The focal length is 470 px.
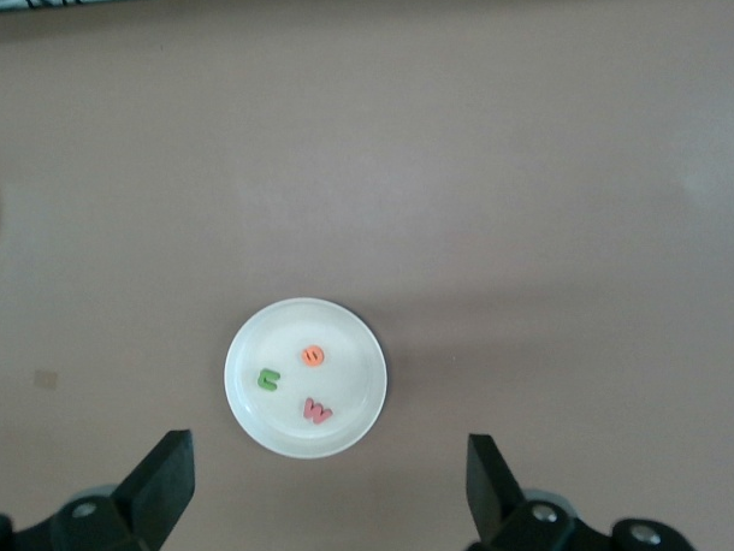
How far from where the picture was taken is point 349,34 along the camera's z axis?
556mm

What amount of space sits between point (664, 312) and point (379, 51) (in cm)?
47.0

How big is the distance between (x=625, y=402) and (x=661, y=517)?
0.153m

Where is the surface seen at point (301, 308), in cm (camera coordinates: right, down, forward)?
(-8.0, 4.0, 57.1)

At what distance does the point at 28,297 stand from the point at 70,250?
0.276ft

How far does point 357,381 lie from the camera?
1.897 ft

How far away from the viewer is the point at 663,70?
54.8 centimetres

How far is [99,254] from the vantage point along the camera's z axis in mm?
585

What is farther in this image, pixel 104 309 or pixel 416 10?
pixel 104 309

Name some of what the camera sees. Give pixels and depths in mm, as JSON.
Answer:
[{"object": "beige plate", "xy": [344, 341], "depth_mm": 577}]

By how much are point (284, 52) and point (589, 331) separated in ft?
1.655

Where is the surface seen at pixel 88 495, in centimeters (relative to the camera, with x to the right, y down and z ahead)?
(-6.7, 5.2, 11.0)

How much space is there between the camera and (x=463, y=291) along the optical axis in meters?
0.573

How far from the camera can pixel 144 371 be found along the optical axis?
23.36 inches

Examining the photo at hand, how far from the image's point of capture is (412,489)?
591mm

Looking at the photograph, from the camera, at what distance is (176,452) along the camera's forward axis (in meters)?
0.135
